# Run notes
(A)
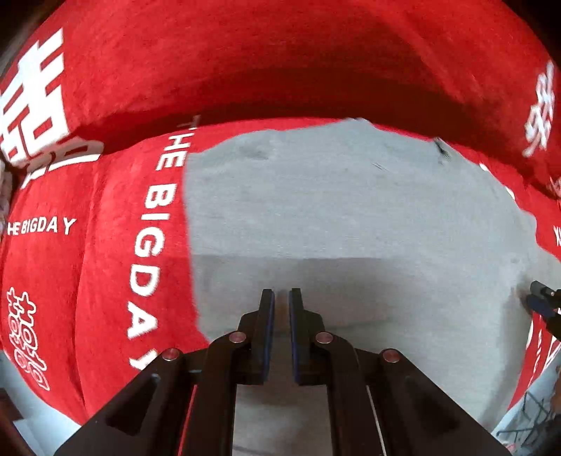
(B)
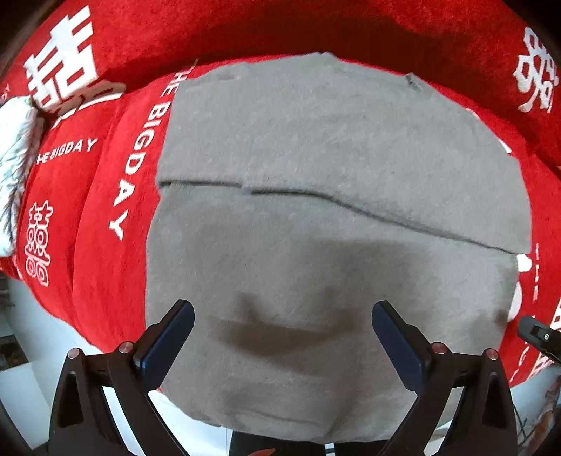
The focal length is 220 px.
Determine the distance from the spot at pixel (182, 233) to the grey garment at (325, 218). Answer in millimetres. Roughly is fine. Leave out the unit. 130
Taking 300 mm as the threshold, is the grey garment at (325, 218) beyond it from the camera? nope
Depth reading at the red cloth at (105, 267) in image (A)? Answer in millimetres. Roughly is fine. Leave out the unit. 174
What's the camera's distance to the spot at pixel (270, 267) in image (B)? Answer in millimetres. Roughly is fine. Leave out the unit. 174
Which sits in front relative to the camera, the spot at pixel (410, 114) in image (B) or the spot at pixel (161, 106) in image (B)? spot at pixel (410, 114) in image (B)
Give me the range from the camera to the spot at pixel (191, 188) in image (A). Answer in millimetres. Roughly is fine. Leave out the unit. 180
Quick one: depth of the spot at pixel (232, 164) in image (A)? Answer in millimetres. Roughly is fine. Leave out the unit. 190
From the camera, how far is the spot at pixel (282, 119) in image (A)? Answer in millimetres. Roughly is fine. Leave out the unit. 237
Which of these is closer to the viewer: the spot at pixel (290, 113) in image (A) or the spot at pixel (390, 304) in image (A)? spot at pixel (390, 304) in image (A)
